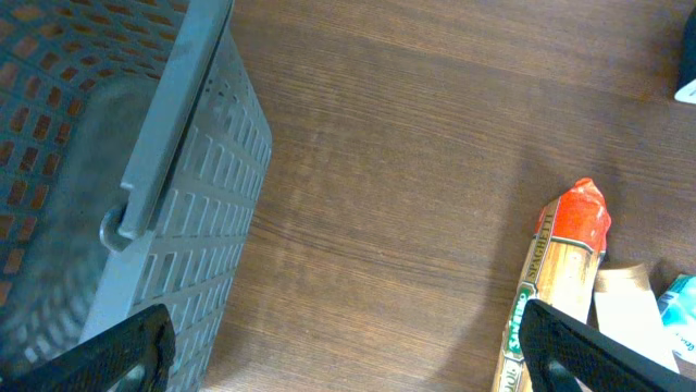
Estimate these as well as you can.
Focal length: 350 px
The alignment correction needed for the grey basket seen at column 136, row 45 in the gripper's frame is 21.8cm left and 5.4cm up.
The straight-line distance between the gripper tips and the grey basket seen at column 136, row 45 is 39.0cm.
